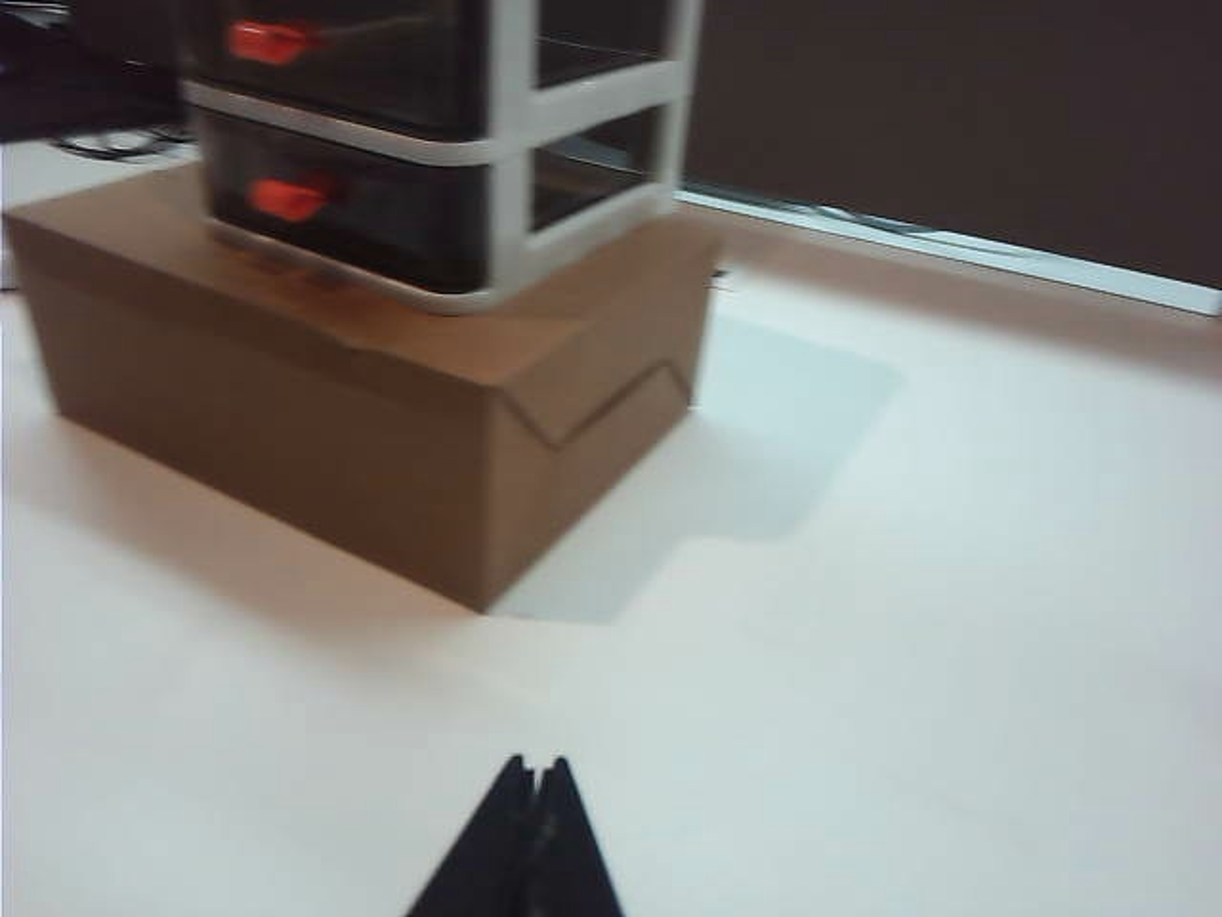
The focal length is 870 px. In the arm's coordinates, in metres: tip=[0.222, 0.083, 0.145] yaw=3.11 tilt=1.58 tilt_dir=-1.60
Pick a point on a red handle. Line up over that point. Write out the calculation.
Red handle: at (270, 42)
Going straight down, the gripper lands: below the picture
Gap right in the picture ~ -0.107 m
Gap up in the picture ~ 0.229 m
Picture right, in the arm's axes = (cos(yaw), sin(yaw)) = (cos(3.11), sin(3.11)) = (-1.000, 0.032)
Picture up, in the arm's axes = (-sin(yaw), cos(yaw)) = (-0.032, -1.000)
Move = gap right * picture right + gap up * picture up = -0.107 * (-1.000, 0.032) + 0.229 * (-0.032, -1.000) = (0.100, -0.232) m
New position = tip + move = (0.222, 0.083) + (0.100, -0.232) = (0.322, -0.149) m
Length of the move = sqrt(0.100**2 + (-0.232)**2) = 0.253 m
Lined up before moving (within 0.02 m)? 0.253 >= 0.02, so no
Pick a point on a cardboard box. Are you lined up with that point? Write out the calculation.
Cardboard box: at (434, 444)
Going straight down, the gripper lands: below the picture
Gap right in the picture ~ -0.046 m
Gap up in the picture ~ 0.172 m
Picture right, in the arm's axes = (cos(yaw), sin(yaw)) = (cos(3.11), sin(3.11)) = (-1.000, 0.032)
Picture up, in the arm's axes = (-sin(yaw), cos(yaw)) = (-0.032, -1.000)
Move = gap right * picture right + gap up * picture up = -0.046 * (-1.000, 0.032) + 0.172 * (-0.032, -1.000) = (0.040, -0.173) m
New position = tip + move = (0.222, 0.083) + (0.040, -0.173) = (0.262, -0.090) m
Length of the move = sqrt(0.040**2 + (-0.173)**2) = 0.178 m
Lined up (within 0.02 m)? 0.178 >= 0.02, so no
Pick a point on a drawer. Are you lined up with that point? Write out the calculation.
Drawer: at (405, 220)
Going straight down, the gripper lands: below the picture
Gap right in the picture ~ -0.064 m
Gap up in the picture ~ 0.215 m
Picture right, in the arm's axes = (cos(yaw), sin(yaw)) = (cos(3.11), sin(3.11)) = (-1.000, 0.032)
Picture up, in the arm's axes = (-sin(yaw), cos(yaw)) = (-0.032, -1.000)
Move = gap right * picture right + gap up * picture up = -0.064 * (-1.000, 0.032) + 0.215 * (-0.032, -1.000) = (0.057, -0.217) m
New position = tip + move = (0.222, 0.083) + (0.057, -0.217) = (0.279, -0.134) m
Length of the move = sqrt(0.057**2 + (-0.217)**2) = 0.224 m
Lined up (within 0.02 m)? 0.224 >= 0.02, so no
